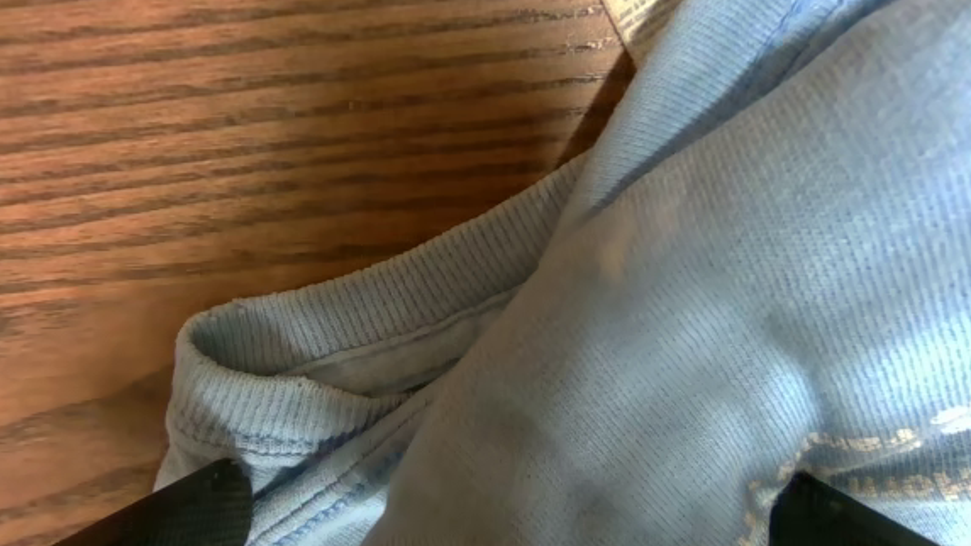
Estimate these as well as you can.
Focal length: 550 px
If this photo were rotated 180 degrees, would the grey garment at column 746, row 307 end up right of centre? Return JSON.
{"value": "no"}
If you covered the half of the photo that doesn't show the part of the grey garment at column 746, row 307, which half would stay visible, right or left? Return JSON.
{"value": "right"}
